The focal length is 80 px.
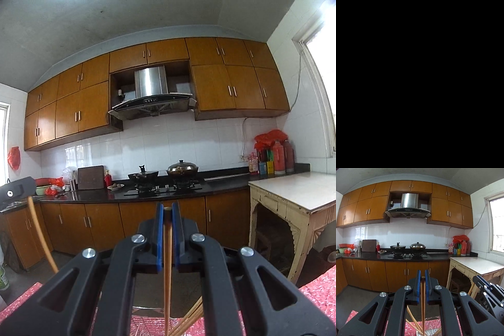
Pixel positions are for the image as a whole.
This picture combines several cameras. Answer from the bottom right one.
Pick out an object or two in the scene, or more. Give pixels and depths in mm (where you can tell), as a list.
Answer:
- orange-brown kitchen cabinets (396, 275): 1326 mm
- wire utensil basket (431, 330)
- cream side table (477, 264): 925 mm
- slender brown wooden chopstick (422, 303)
- red floral tablecloth (351, 316)

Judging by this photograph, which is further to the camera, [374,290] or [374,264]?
[374,290]

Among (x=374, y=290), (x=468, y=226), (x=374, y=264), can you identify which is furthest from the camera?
(x=468, y=226)

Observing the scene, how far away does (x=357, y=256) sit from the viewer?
48.56 inches

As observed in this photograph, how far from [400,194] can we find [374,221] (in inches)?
32.62

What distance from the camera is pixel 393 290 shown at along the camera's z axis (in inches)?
54.24

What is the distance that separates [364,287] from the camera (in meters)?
1.289

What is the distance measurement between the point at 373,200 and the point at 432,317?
6.472 feet

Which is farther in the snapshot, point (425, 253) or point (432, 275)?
point (425, 253)

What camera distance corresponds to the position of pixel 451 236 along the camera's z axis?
1.956m

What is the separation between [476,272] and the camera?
2.229ft

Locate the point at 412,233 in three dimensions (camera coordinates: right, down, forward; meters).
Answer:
(-0.179, -0.432, 1.811)

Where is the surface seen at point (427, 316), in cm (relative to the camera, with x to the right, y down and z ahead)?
(10.0, 96.4, 89.0)

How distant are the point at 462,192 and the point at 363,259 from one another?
2.736 meters

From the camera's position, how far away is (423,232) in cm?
184.4

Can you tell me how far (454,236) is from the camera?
6.354 feet

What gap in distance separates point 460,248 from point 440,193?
137.8cm

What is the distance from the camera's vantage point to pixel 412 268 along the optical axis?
1.343 meters
